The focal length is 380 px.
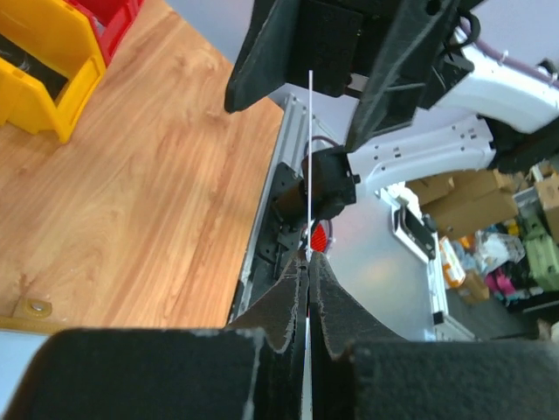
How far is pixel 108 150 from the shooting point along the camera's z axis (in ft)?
1.49

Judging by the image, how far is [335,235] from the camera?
703 mm

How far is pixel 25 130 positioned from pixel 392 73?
383mm

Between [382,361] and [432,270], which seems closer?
[382,361]

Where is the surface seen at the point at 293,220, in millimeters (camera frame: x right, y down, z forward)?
(22, 17, 590)

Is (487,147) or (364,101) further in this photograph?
(487,147)

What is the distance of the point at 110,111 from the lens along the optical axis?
1.573ft

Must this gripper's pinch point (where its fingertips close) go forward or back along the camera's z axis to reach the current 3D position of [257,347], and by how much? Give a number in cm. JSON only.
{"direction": "back", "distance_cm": 11.5}

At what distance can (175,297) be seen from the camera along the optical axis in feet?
1.42

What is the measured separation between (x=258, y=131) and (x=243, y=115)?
0.04 m

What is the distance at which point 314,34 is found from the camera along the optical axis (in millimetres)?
222

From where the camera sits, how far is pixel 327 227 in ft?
2.25

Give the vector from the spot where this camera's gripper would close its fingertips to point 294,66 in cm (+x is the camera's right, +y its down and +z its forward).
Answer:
(-0.2, -10.7, 8.6)

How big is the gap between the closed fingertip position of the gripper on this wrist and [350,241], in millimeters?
598

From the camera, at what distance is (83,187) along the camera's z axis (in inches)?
16.36

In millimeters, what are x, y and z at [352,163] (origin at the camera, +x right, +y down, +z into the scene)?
(102, -65, 519)

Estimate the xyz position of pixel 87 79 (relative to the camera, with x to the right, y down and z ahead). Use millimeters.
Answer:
(-207, -142, 427)

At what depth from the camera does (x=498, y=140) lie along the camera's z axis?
47.9cm

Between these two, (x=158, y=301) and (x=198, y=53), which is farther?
(x=198, y=53)

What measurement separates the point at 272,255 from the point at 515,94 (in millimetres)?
367

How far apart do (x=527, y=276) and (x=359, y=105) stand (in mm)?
4621

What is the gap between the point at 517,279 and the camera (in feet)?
12.81

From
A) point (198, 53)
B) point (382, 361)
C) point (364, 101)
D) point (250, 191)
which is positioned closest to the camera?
point (382, 361)

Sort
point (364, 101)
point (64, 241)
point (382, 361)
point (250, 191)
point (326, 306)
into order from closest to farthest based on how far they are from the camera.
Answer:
1. point (382, 361)
2. point (326, 306)
3. point (364, 101)
4. point (64, 241)
5. point (250, 191)

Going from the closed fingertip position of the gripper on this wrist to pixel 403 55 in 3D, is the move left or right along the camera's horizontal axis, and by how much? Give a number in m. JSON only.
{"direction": "right", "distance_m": 0.046}

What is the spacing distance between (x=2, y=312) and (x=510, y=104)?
52.1 centimetres

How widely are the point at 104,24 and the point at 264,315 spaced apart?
0.56 meters
